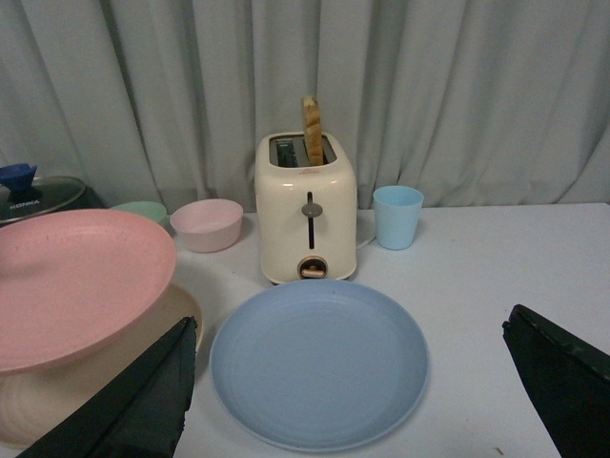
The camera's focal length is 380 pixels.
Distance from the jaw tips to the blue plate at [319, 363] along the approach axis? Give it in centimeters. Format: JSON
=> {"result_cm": 20.7}
